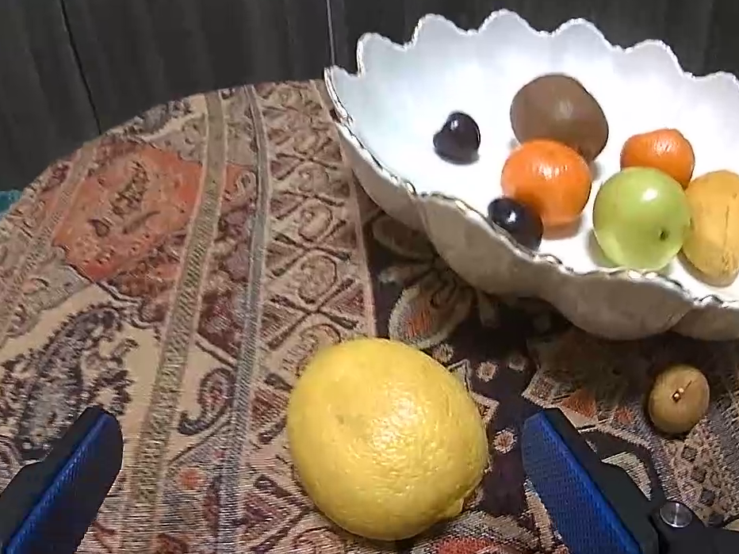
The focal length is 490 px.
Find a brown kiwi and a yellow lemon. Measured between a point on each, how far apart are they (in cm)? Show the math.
Brown kiwi: pixel (554, 105), depth ~ 23.3 cm
Yellow lemon: pixel (387, 437), depth ~ 11.1 cm
Difference across the image ~ 17.1 cm
Depth difference = 23.3 - 11.1 = 12.2 cm
Total distance = sqrt(difference across the image**2 + depth difference**2) = sqrt(17.1**2 + 12.2**2) = 21.0 cm
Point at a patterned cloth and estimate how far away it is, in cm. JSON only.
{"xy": [166, 280], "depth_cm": 22.5}
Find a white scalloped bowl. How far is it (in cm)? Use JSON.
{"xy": [391, 108], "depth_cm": 26.7}
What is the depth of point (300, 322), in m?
0.201
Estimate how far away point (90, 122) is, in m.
0.723
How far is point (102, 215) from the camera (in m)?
0.270
